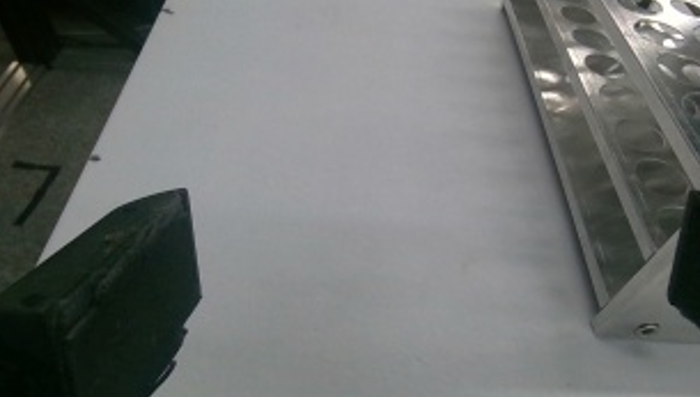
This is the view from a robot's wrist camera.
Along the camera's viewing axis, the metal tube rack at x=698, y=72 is 16.3 cm out.
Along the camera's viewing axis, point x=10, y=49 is 139.7 cm out.
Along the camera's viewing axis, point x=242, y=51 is 27.9 cm out.
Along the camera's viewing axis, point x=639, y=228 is 15.6 cm out.
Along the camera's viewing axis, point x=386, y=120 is 24.8 cm out.
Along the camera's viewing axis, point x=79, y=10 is 132.2 cm out.
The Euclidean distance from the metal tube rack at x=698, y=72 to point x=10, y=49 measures 165.0 cm.
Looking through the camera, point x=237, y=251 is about 18.9 cm away.
